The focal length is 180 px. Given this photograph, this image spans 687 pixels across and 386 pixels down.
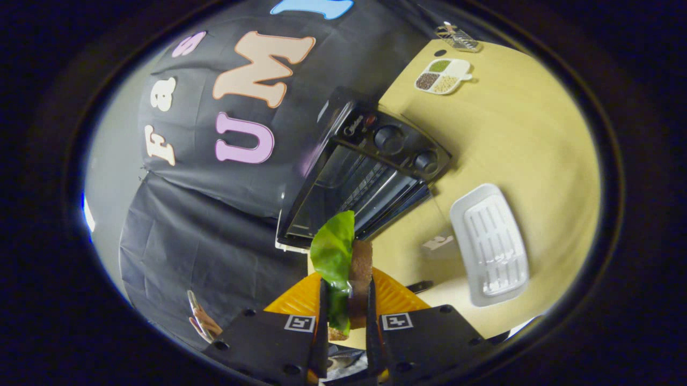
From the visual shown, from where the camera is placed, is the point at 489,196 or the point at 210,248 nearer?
the point at 489,196

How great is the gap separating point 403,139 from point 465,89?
25.7cm

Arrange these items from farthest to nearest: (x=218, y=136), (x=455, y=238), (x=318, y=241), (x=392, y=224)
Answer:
(x=218, y=136) > (x=392, y=224) > (x=455, y=238) > (x=318, y=241)

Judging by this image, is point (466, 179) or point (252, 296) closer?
point (466, 179)

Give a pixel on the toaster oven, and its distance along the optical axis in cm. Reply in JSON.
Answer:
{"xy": [365, 177], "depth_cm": 38.8}

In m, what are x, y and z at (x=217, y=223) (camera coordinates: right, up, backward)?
(-0.806, -0.165, -0.864)

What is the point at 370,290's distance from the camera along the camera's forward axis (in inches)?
3.78

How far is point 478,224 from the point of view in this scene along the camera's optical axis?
0.615 feet

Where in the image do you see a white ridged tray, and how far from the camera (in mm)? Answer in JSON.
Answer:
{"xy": [491, 244], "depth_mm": 160}

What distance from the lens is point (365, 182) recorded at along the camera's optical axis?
381 millimetres

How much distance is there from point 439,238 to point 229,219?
1.109 metres

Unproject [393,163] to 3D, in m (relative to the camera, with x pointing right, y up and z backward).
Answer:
(0.061, 0.056, -0.224)

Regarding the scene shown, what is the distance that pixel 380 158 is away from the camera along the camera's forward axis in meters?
0.216

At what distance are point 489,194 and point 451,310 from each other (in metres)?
0.192

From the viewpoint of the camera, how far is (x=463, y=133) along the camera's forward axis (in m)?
0.239

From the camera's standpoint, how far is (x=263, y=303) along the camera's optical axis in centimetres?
79.7

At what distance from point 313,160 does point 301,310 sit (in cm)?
19.8

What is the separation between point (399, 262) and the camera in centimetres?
29.0

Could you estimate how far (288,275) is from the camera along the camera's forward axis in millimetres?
942

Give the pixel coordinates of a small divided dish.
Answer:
[443,76]

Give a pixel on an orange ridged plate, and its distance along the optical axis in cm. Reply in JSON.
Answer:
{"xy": [394, 297], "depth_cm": 8.9}

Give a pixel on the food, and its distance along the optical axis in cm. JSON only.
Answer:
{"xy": [345, 268], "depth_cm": 10.6}

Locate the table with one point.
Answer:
(536, 145)
